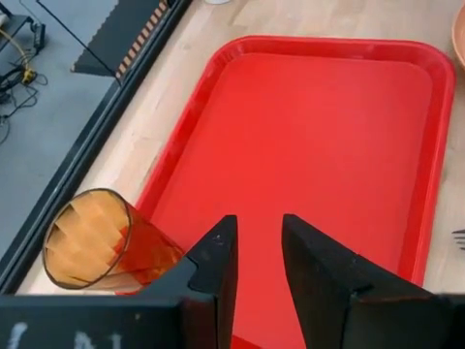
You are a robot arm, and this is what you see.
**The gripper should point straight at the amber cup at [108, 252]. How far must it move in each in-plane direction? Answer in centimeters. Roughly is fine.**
14 to the left, 13 down

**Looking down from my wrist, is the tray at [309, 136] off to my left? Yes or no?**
no

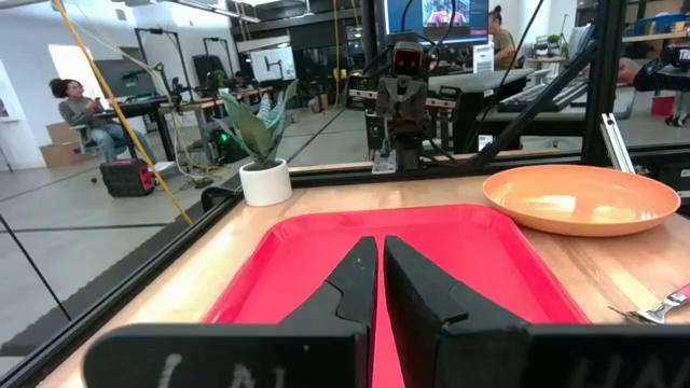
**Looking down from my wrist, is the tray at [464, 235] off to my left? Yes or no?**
no

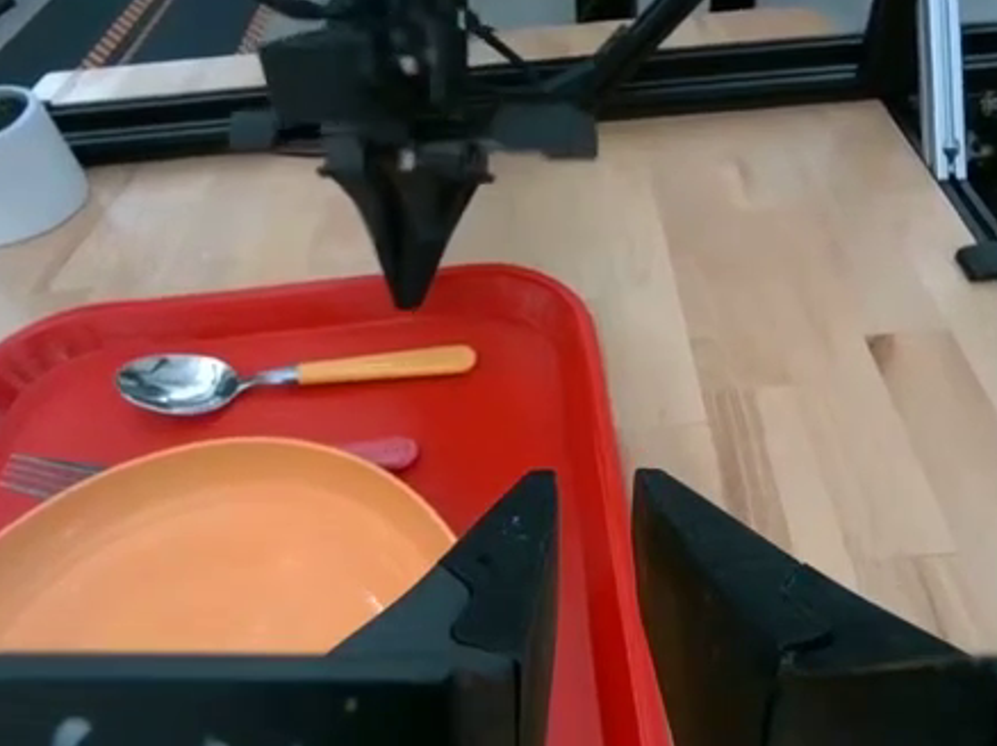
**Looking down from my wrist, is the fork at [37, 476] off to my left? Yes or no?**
yes

